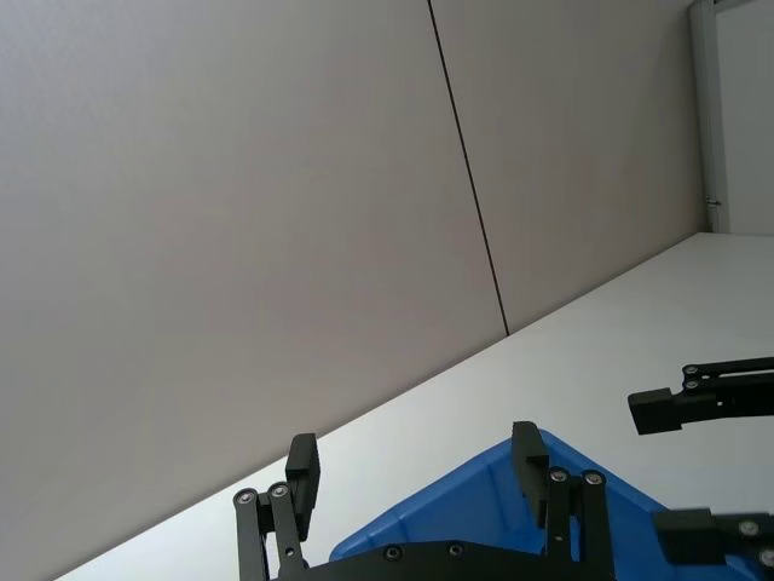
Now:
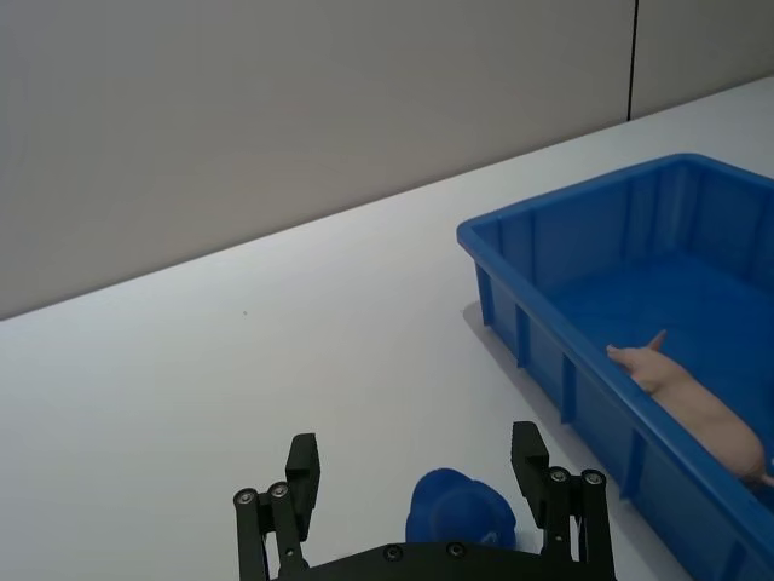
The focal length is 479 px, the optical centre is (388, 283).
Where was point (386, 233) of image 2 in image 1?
hidden
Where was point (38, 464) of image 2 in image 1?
out of view
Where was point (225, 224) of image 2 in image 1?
[118, 521]
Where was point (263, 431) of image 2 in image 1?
out of view
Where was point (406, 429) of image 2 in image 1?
out of view
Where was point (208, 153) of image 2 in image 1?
[96, 455]
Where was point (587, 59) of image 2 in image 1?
[457, 295]
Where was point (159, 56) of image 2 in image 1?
[39, 378]
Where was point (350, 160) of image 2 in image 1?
[247, 428]
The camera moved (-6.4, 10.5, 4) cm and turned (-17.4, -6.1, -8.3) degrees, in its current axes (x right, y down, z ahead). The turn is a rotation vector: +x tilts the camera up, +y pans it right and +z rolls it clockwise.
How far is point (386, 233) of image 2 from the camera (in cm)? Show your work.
In image 1: hidden, so can't triangulate
Estimated depth ~ 45.8 cm
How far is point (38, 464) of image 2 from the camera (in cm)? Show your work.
In image 1: out of view, so can't triangulate
Estimated depth ~ 29.5 cm
